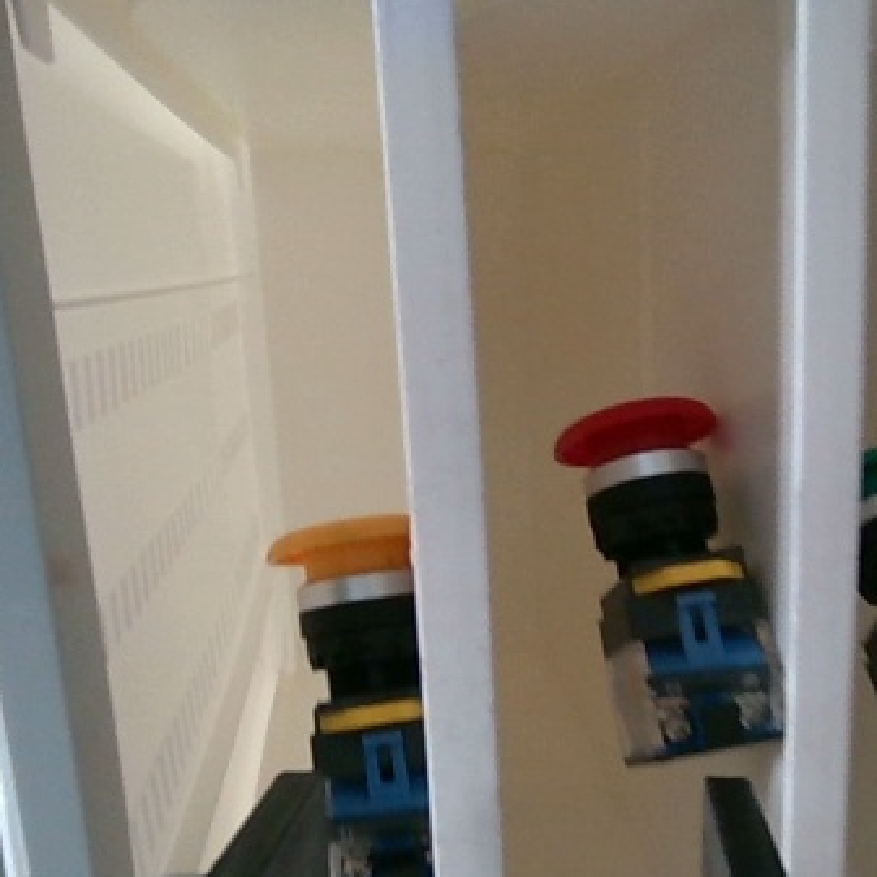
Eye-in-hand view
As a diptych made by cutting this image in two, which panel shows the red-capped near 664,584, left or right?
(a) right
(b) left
a
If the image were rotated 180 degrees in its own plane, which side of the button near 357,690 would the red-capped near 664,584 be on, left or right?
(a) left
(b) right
a
